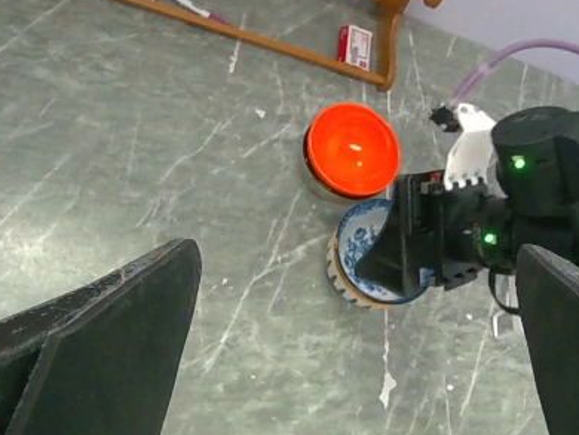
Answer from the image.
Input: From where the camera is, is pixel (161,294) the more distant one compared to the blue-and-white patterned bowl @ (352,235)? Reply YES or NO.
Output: NO.
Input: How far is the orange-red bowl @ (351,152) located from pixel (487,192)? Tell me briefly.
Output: Roughly 23.1 cm.
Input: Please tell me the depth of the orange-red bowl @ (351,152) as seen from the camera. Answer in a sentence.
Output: The orange-red bowl @ (351,152) sits about 68.1 cm away.
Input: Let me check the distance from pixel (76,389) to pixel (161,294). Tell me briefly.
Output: About 3.6 cm.
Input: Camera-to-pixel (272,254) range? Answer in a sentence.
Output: The depth is 65.9 cm.
